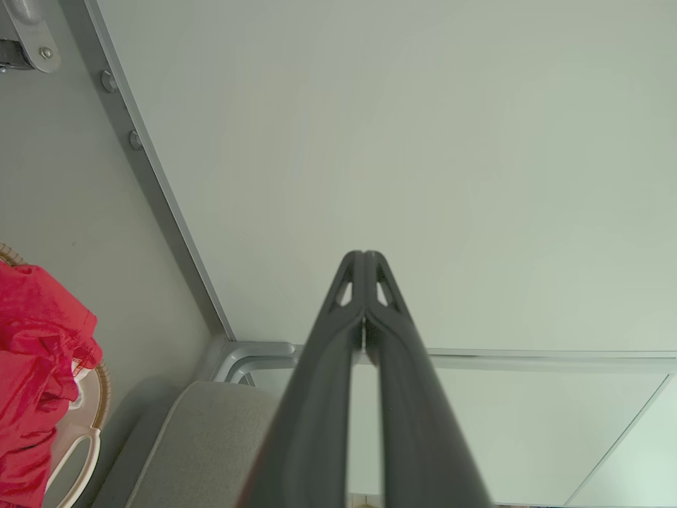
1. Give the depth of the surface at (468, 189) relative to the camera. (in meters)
~0.590 m
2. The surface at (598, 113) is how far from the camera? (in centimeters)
~47.7 cm
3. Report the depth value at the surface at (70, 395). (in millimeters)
~387 mm
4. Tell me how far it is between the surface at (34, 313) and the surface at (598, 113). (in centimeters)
~76.0 cm
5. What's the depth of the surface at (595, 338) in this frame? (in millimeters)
~777 mm
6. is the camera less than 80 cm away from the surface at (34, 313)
yes
